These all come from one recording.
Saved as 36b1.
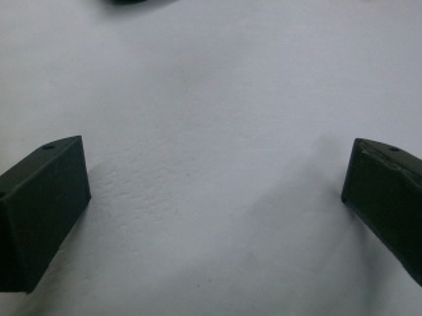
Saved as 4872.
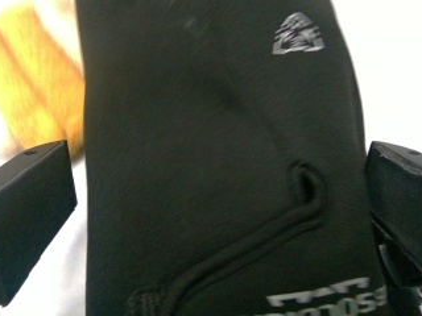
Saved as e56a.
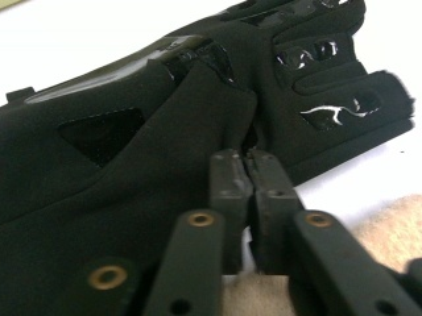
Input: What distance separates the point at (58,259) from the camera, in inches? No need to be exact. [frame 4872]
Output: 4 inches.
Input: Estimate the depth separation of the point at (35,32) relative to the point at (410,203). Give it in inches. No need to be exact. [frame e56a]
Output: 1 inch.
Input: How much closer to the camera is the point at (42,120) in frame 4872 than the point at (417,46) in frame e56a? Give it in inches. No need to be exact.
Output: 3 inches.
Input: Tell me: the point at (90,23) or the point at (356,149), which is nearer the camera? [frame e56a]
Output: The point at (356,149).
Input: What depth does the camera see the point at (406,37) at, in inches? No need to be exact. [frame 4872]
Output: 5 inches.
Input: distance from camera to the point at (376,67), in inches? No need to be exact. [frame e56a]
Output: 6 inches.
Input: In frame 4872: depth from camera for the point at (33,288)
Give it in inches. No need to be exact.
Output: 4 inches.
